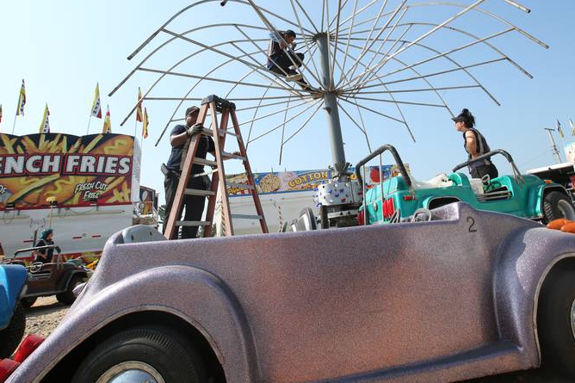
Prompt: In the real world, how wide is the worker on ladder? Report lengths in meters.
Response: 0.49 meters

Prompt: Need the worker on ladder's length. Report lengths in meters.
Response: 1.44 meters

